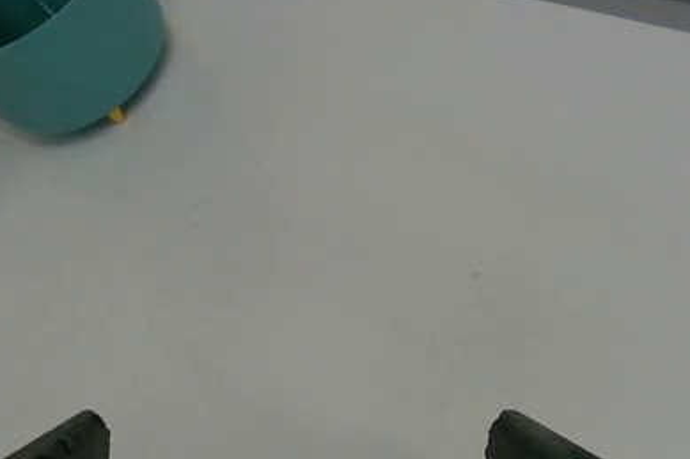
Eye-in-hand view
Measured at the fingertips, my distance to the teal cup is 37.3 cm.
